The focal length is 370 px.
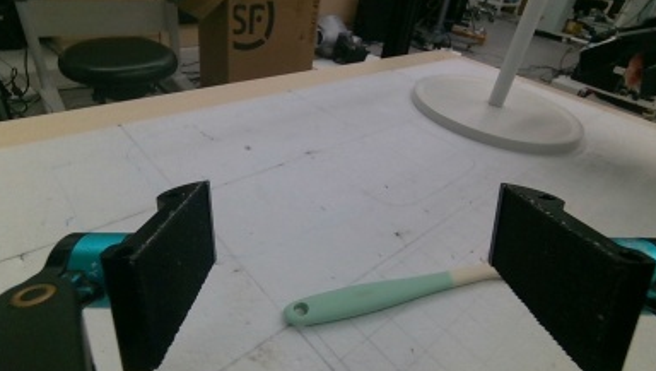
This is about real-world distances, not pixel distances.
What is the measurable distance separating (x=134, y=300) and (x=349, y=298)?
0.530ft

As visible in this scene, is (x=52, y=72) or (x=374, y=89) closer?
(x=374, y=89)

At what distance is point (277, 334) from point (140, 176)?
173mm

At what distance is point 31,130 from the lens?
0.324 m

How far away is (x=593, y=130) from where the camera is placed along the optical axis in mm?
507

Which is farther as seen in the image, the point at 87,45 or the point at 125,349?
the point at 87,45

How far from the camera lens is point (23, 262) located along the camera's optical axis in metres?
0.204

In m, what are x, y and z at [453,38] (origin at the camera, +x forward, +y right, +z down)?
(3.452, 1.158, -1.360)

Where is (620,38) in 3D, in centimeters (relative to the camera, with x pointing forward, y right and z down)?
(37.2, 28.9, -14.5)

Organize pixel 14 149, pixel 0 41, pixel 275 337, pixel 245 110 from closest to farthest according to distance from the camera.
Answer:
pixel 275 337 → pixel 14 149 → pixel 245 110 → pixel 0 41

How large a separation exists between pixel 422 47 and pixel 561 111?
2.801 metres

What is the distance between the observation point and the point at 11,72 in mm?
1709

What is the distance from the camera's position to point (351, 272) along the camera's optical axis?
0.773 feet

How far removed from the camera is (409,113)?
462mm

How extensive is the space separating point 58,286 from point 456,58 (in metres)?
0.789

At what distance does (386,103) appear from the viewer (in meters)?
0.481

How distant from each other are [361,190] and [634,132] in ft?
1.487

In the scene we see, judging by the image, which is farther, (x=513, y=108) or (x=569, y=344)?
(x=513, y=108)

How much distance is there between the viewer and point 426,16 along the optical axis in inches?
132.34

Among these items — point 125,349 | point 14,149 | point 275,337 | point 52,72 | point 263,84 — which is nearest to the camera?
point 125,349

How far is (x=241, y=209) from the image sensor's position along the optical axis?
27.1 centimetres

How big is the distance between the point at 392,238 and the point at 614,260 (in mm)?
205

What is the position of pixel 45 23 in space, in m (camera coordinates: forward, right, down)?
(1.476, -1.165, -0.669)
